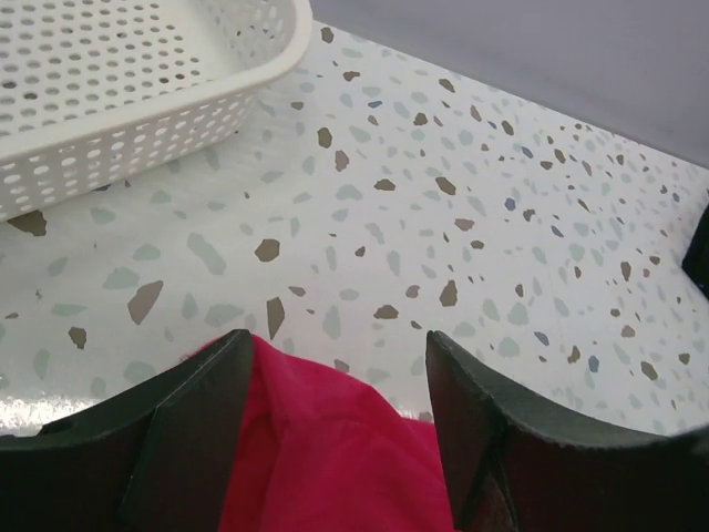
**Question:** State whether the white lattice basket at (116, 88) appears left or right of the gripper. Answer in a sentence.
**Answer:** It's left for the white lattice basket.

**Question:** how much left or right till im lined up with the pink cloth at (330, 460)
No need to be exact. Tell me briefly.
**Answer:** 8 mm left, roughly.

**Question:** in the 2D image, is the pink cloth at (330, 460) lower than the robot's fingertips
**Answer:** Yes.

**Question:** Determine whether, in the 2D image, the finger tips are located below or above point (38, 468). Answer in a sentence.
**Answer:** The finger tips appear above point (38, 468) in the 2D image.

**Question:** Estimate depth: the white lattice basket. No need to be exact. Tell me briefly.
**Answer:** Depth: 276 mm.

